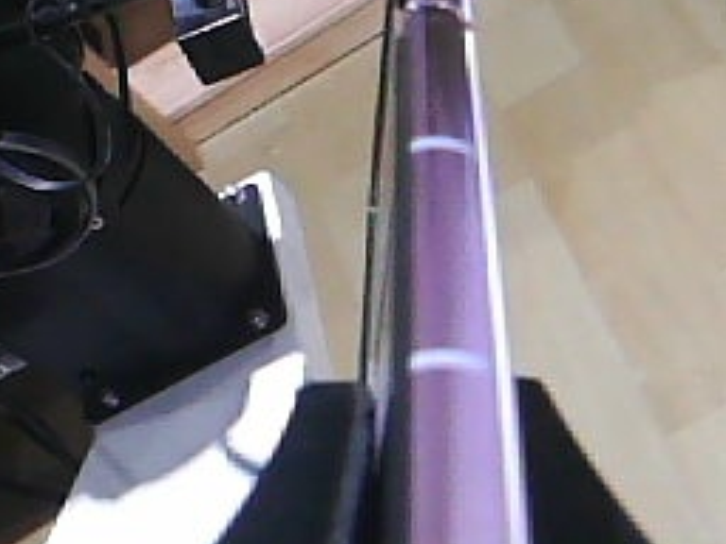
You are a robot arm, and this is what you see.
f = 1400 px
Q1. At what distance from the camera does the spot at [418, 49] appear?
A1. 14.1 centimetres or so.

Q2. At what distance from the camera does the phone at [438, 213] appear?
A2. 11.4 centimetres or so.

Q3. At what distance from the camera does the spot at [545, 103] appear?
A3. 166.3 centimetres or so.

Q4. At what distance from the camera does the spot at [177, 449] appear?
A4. 58.8 centimetres or so.

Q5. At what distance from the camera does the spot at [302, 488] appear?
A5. 9.6 centimetres or so.

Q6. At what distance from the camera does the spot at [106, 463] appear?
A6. 60.2 centimetres or so.

